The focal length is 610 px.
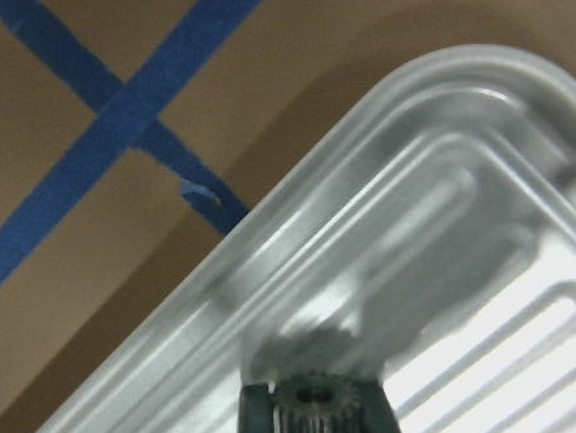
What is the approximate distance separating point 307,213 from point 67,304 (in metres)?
0.07

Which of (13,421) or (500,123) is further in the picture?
(13,421)

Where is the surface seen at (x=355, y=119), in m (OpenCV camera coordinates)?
(0.014, -0.020, 0.126)

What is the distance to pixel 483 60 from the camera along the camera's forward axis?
120mm

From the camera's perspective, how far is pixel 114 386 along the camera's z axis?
0.16m

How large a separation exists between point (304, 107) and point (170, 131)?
31 millimetres

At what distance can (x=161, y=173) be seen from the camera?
14.1 cm

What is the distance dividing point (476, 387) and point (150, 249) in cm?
8.7

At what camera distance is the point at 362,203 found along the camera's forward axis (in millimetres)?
138

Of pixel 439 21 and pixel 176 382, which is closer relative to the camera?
pixel 439 21

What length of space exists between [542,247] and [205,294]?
79 mm

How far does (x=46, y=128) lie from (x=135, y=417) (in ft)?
0.26

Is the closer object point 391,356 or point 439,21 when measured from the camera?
point 439,21

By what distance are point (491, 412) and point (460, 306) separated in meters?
0.03

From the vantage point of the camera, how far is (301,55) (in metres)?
0.13

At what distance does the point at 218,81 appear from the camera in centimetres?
13.4

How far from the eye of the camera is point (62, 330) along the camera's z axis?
15.6cm

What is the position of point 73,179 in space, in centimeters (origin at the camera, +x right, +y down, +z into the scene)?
(-5.1, -0.9, 14.3)

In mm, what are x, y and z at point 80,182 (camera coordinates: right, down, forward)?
(-50, -8, 143)

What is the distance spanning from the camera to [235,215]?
0.14 m

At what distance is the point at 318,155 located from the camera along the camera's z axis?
0.13m
